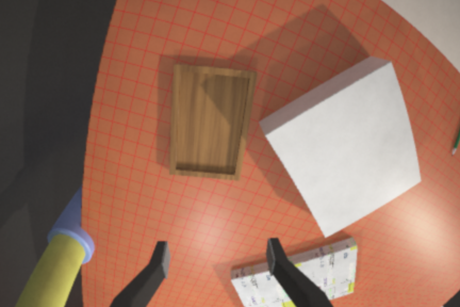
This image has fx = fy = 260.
Q1. Left/right offset of pixel <337, 19> with respect to the end effector (centimetres)?
A1. 14.2cm to the right

Q2. How far back from the lens is the book seen at <314, 262> (centimetres)?
A2. 42.6cm

Q3. how far is pixel <117, 188> in front of gripper along the direction its pointing
(Unit: centimetres)
A3. 21.1cm

Q4. In the tool frame, what's the up-or-down component of the offset to the book seen at <314, 262> from the tool axis (centimetres)?
A4. 22.7cm down

Q5. Is the box seen at <347, 144> leftward or rightward of the gripper?
A5. right

Q6. need to line the fingers up with pixel <117, 188>, which way, left or right?
A6. left

Q7. L/R offset to the book seen at <314, 262> from the tips (centimetres)?
A7. 17.4cm to the right

Q8. In the wrist image, what vertical offset does the tray seen at <210, 120> have from the end effector's pointing axis (centimetres)?
A8. 1.2cm up

